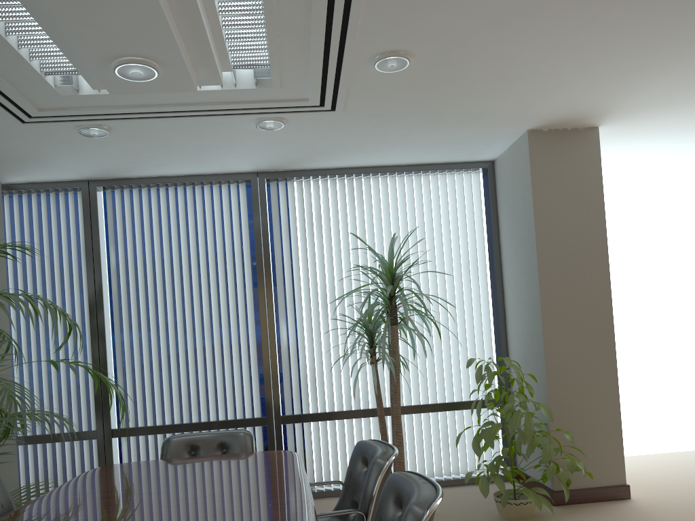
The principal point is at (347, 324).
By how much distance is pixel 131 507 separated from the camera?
2.79 meters

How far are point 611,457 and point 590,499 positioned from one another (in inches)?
15.1

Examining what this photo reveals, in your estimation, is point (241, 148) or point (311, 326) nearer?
point (241, 148)

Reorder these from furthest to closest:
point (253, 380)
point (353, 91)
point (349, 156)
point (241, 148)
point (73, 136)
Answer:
point (253, 380) → point (349, 156) → point (241, 148) → point (73, 136) → point (353, 91)

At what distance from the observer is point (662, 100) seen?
439cm

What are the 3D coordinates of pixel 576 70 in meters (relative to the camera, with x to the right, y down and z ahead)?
(1.44, -1.60, 3.77)

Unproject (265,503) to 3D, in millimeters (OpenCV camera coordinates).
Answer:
(-372, 807, 2698)

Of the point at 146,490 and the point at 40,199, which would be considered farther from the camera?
the point at 40,199

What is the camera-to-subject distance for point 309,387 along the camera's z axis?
18.6 ft

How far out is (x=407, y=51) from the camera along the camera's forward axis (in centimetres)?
335

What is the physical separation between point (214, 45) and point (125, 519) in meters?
2.36

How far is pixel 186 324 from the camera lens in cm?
557

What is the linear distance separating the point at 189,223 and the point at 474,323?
2854 millimetres

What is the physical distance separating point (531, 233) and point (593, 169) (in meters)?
0.72

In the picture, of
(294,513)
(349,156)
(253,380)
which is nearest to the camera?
(294,513)

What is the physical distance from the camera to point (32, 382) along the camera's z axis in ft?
18.0

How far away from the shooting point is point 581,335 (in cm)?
485

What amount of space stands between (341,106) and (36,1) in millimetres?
2096

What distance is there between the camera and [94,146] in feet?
14.9

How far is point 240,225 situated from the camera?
18.6 ft

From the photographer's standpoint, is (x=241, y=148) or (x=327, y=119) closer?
(x=327, y=119)

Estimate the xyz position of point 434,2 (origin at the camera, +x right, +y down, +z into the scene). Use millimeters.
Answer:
(414, -1541, 2865)

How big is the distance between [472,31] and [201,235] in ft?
10.6
